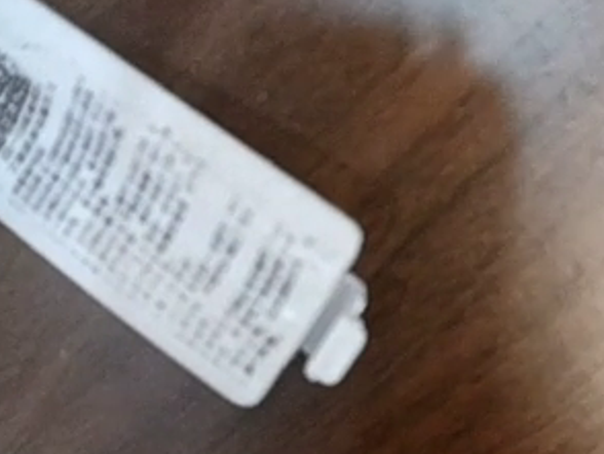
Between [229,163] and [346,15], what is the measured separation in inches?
0.79

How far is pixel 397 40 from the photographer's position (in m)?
0.07

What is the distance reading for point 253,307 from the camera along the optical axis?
7.3 centimetres

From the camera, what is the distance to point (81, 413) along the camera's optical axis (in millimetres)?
88

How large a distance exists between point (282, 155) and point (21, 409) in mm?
51

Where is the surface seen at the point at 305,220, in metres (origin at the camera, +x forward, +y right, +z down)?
(0.070, 0.000, -0.001)

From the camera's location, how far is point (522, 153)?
72mm

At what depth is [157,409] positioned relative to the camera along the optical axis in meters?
0.09

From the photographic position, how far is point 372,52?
7.3cm

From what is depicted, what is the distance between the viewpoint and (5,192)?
79 millimetres

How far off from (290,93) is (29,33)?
0.105 feet

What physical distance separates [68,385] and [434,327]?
4.8 cm

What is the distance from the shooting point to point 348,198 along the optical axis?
0.251 ft

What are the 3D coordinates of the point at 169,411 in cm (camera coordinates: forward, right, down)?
(8.6, -1.7, 2.3)

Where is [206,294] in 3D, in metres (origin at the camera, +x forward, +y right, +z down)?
(0.074, -0.010, 0.007)

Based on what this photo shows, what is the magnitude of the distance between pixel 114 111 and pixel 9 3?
2.1 centimetres

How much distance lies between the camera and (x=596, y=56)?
2.71 inches
